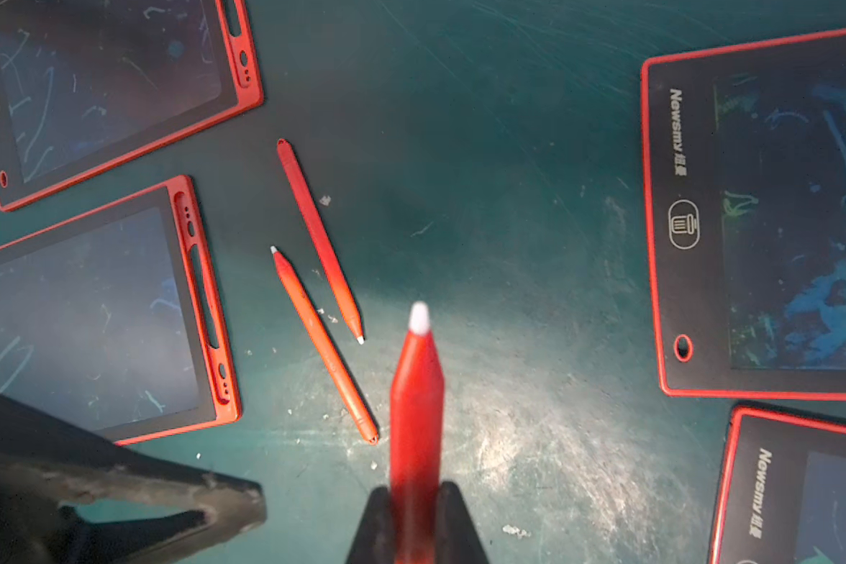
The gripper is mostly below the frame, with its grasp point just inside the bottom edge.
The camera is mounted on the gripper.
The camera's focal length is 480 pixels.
How far left/right must the TCP travel to sit in line with the stylus @ (x=309, y=317)?
(1) 6 cm right (2) 6 cm left

2

Is the fingertip distance to the writing tablet @ (x=88, y=308) shorter than 60 cm?
(1) Yes (2) No

1

What's the along-axis gap between the gripper tips and the stylus @ (x=309, y=317)?
(1) 10 cm (2) 16 cm (3) 26 cm

2

